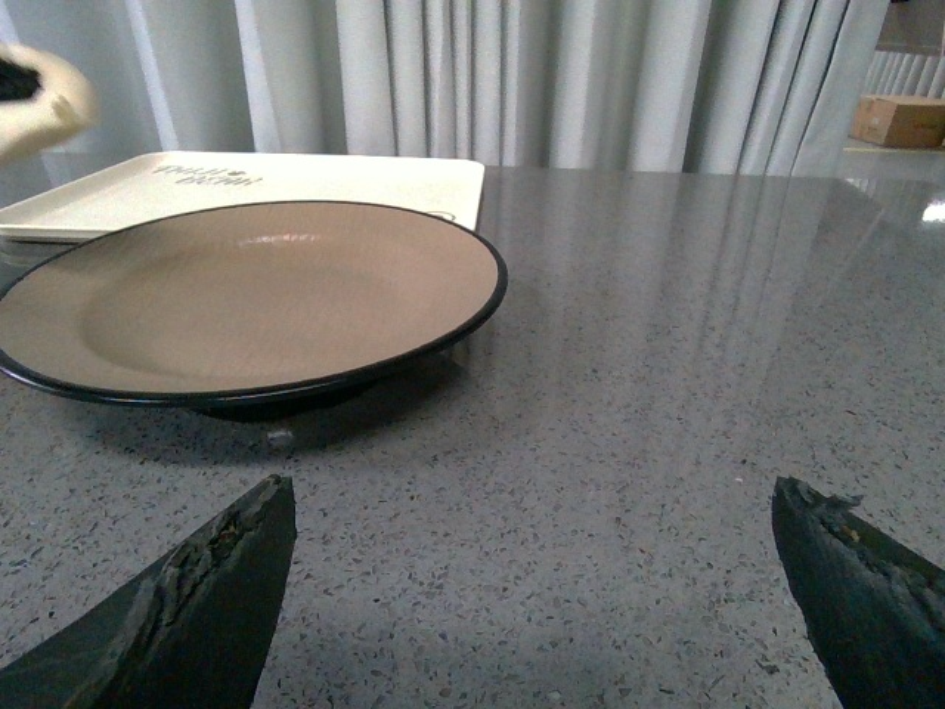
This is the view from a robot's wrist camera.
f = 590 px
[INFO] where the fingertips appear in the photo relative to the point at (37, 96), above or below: below
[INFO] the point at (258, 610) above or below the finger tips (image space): below
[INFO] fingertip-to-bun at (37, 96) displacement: left 217 mm; up 40 mm; forward 228 mm
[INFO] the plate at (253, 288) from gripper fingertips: 267 mm
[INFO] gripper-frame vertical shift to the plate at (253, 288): down 58 mm
